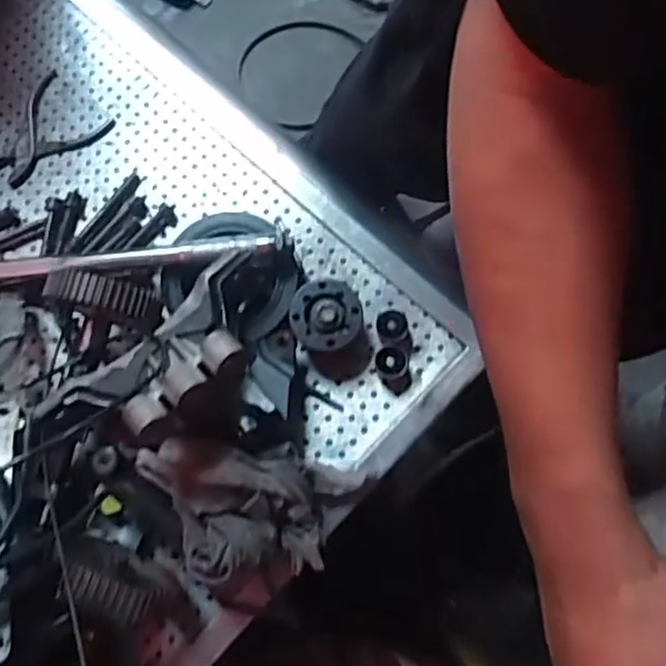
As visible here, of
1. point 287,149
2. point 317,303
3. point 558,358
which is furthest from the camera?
point 287,149

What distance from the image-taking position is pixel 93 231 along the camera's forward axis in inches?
28.63

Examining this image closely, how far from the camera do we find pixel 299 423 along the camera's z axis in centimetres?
67.4

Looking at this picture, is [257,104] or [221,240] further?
[257,104]

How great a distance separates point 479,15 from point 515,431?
18.9cm

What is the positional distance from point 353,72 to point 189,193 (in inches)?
9.04

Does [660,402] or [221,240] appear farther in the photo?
[660,402]

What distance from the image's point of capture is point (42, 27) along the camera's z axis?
0.778m

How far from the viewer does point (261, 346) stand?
2.167 ft

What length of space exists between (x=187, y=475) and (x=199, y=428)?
0.148 ft

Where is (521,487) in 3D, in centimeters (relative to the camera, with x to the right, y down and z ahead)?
(8.9, 7.1, 35.4)

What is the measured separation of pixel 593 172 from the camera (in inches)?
11.36

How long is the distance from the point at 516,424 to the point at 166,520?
0.384 metres

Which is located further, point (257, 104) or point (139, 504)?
point (257, 104)

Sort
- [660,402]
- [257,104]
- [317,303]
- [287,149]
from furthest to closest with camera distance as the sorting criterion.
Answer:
[257,104] → [660,402] → [287,149] → [317,303]

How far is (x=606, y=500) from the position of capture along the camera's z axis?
0.306 meters

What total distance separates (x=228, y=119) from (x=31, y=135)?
23.7 centimetres

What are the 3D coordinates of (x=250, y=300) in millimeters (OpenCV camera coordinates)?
(-88, -38, 682)

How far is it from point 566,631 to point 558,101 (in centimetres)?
23.6

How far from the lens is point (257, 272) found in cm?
66.6

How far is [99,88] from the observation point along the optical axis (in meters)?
0.762

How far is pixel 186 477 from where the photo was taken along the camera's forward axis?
569 millimetres

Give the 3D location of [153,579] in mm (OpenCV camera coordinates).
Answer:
(-170, 221, 642)
